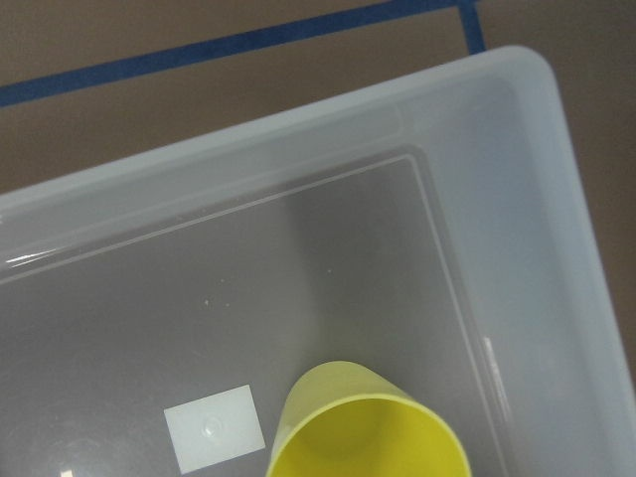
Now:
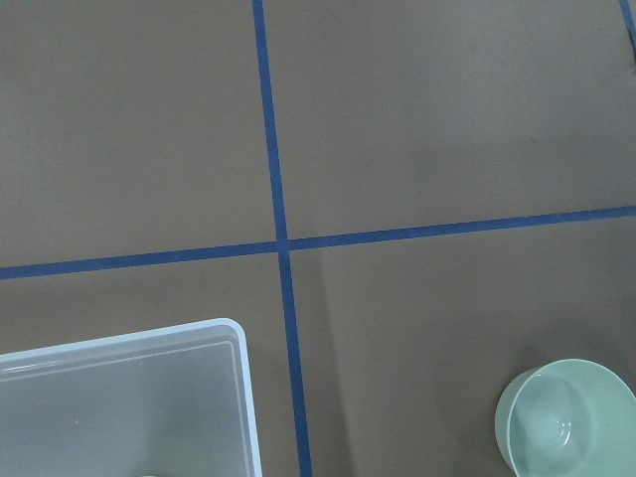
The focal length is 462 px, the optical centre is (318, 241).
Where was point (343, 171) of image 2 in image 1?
out of view
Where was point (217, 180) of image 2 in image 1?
out of view
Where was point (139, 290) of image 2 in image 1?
[256, 92]
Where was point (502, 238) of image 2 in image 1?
out of view
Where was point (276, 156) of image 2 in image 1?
out of view
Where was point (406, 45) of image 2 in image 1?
out of view
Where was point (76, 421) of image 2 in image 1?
[205, 302]
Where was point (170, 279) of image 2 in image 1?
[301, 68]
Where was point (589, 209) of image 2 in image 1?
out of view
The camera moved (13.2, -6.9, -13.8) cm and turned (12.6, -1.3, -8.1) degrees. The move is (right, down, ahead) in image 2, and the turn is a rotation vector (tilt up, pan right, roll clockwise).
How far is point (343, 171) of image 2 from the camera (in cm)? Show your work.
In image 1: out of view, so can't triangulate
Depth ≈ 43.2 cm
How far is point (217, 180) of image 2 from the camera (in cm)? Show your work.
In image 1: out of view, so can't triangulate
Depth ≈ 41.7 cm
